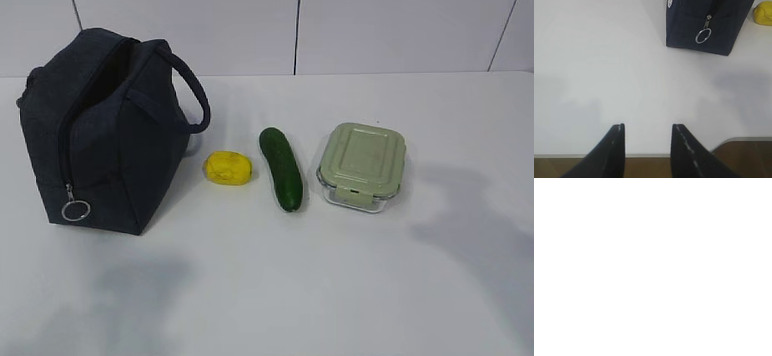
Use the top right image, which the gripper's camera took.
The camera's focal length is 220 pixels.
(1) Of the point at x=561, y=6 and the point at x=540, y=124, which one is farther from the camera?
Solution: The point at x=561, y=6
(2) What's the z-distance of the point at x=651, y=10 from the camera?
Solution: 37.9 centimetres
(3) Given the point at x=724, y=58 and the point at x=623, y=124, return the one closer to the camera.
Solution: The point at x=623, y=124
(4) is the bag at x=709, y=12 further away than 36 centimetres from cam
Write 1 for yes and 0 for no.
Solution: 0
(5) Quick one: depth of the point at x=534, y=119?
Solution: 26.5 centimetres
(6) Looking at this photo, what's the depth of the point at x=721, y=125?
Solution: 26.9 centimetres
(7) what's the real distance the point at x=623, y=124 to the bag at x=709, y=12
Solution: 16.6 centimetres
